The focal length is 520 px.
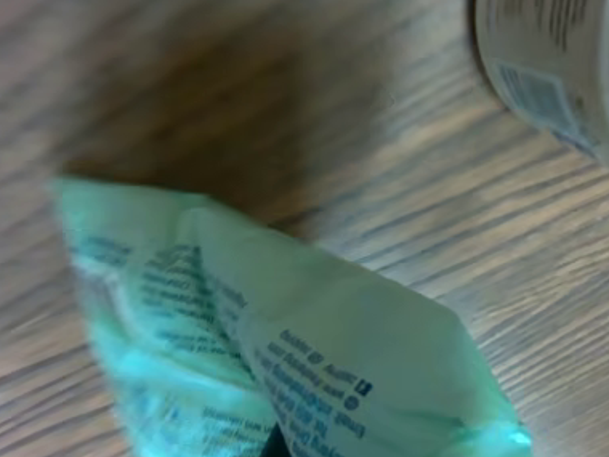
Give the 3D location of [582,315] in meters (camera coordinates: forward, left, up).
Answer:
(0.167, -0.095, -0.030)

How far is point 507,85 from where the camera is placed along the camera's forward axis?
0.390 feet

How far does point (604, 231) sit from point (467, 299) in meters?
0.049

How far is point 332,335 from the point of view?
0.253ft

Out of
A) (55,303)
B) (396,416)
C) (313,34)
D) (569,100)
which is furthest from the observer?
(55,303)

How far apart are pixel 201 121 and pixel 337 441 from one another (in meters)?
0.089

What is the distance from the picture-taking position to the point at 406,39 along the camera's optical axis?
0.419 feet

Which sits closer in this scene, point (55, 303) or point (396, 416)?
point (396, 416)

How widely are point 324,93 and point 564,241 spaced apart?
88mm

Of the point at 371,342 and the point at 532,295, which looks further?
the point at 532,295

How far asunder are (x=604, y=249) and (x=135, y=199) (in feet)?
0.460

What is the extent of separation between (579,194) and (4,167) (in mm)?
155

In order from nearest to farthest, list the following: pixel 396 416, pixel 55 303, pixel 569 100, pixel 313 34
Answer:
pixel 396 416
pixel 569 100
pixel 313 34
pixel 55 303

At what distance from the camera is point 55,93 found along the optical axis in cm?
12.7

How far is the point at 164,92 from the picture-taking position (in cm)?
12.9

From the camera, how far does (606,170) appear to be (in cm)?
14.6

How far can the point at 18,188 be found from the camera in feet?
0.443

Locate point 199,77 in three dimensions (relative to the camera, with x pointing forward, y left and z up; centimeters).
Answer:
(12.8, 2.4, 3.6)

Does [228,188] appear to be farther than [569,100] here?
Yes

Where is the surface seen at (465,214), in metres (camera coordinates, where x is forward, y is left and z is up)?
(0.148, -0.047, 0.004)

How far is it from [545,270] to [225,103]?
10.9cm

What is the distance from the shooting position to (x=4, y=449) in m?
0.166

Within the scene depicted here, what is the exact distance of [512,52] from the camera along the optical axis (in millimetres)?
108
